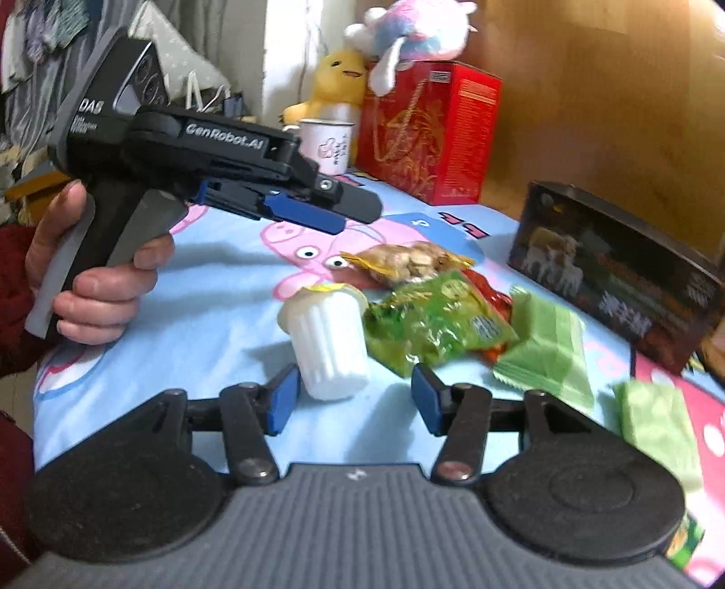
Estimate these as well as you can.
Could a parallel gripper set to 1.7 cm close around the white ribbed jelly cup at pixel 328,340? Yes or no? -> no
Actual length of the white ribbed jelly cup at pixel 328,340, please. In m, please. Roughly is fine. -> 0.05
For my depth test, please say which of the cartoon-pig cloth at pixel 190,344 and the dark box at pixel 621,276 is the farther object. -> dark box
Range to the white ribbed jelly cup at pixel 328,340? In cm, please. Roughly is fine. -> 13
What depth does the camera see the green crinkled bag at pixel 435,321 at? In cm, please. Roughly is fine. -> 19
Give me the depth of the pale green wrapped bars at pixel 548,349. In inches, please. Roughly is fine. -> 6
